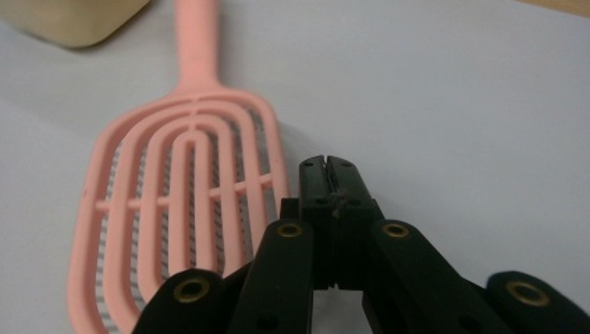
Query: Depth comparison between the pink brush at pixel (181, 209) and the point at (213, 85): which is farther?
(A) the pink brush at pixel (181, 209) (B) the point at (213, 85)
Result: B
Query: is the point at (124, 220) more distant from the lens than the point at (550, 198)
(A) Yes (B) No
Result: B
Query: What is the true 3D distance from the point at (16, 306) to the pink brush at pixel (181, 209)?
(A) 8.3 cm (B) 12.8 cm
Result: A
